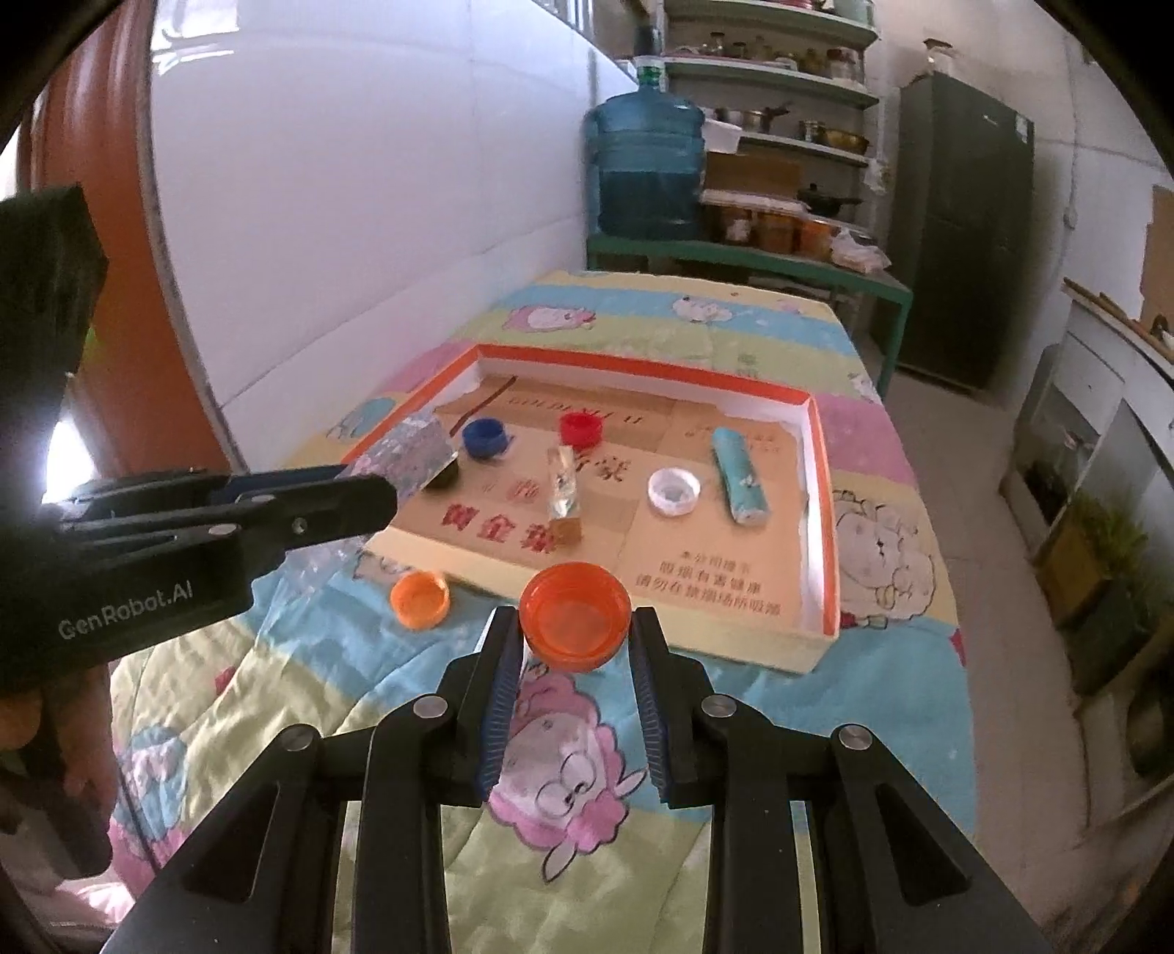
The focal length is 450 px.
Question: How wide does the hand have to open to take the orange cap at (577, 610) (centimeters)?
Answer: Somewhere near 2.9 cm.

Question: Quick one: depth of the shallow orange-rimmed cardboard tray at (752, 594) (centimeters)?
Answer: Maybe 22.1 cm.

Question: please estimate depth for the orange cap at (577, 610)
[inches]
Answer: The depth is 4.8 in.

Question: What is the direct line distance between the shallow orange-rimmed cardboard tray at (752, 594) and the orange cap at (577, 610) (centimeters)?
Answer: Approximately 13.6 cm.

